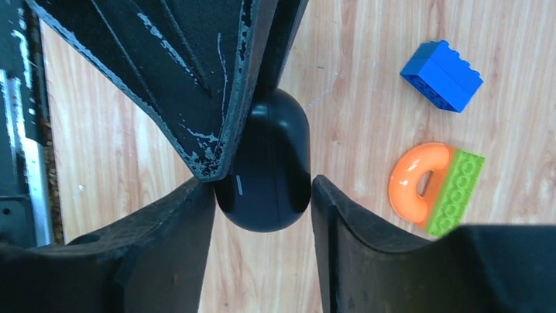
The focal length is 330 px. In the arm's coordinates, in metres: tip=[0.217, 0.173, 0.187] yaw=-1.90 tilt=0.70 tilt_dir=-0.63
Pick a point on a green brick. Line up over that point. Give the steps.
Green brick: pixel (458, 187)
Where the gripper would land: (262, 180)
Offset right in the image ≈ 0.234 m
Offset up in the image ≈ -0.073 m
Image right, in the arm's axes = (cos(yaw), sin(yaw)) = (cos(-1.90), sin(-1.90)) = (-0.323, -0.946)
Image up, in the arm's axes = (-sin(yaw), cos(yaw)) = (0.946, -0.323)
Move = offset right × image right + offset up × image up = 0.234 × (-0.323, -0.946) + (-0.073) × (0.946, -0.323) = (-0.145, -0.198) m
Target = tip + move = (0.217, 0.173) + (-0.145, -0.198) = (0.072, -0.025) m
Distance to move = √((-0.145)² + (-0.198)²) = 0.245 m
Lined up before the move (within 0.02 m)? 0.245 ≥ 0.02, so no
